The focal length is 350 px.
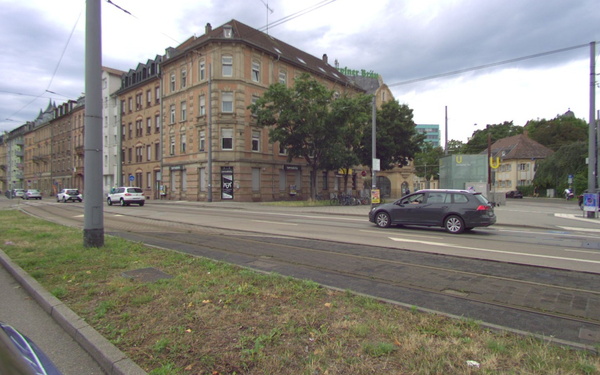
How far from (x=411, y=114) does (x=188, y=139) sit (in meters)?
24.4

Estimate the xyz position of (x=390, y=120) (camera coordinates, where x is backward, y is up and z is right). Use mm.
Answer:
(-39979, 7622, 10601)

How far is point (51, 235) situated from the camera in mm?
10202

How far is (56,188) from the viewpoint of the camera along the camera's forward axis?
224 ft

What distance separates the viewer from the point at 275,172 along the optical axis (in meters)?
37.4

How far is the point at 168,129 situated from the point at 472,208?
1406 inches

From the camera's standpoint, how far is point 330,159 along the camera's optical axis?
104ft

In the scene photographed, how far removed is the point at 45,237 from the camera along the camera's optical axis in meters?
9.79

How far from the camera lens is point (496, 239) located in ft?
33.6

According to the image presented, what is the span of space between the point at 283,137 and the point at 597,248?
2155 centimetres

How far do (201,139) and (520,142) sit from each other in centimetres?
6592

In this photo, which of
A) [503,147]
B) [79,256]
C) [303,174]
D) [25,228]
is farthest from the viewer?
[503,147]

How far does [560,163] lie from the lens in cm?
5653

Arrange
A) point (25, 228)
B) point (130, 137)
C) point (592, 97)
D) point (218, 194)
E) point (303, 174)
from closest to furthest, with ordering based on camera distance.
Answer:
point (25, 228) < point (592, 97) < point (218, 194) < point (303, 174) < point (130, 137)

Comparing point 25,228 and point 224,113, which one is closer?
point 25,228

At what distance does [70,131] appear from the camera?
6293 cm

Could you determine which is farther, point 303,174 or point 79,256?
point 303,174

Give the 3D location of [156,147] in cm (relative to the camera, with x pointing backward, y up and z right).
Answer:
(-4170, 469, -1719)

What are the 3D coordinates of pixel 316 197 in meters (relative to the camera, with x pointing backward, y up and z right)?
(-37.25, -1.04, 1.84)

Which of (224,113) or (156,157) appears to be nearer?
(224,113)

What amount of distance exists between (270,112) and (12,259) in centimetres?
2280

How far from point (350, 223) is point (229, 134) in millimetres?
21582

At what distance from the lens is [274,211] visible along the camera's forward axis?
24.5 meters
